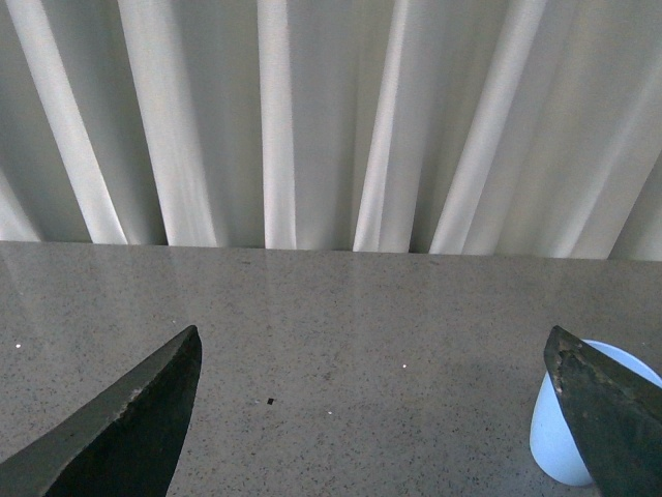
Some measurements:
[request] depth from camera for point <206, 25>
No need to be exact. Answer in a sentence.
[reply] From the look of it, point <206, 25> is 472 millimeters from the camera.
[request] Let me check the distance from point <3, 278> to point <432, 375>. No need to be exact. Answer in a sentence.
[reply] From point <3, 278> to point <432, 375> it is 572 millimeters.
[request] Can you tell me which is farther away, point <432, 375> or point <317, 481>? Answer in a sentence.
[reply] Of point <432, 375> and point <317, 481>, the one farther from the camera is point <432, 375>.
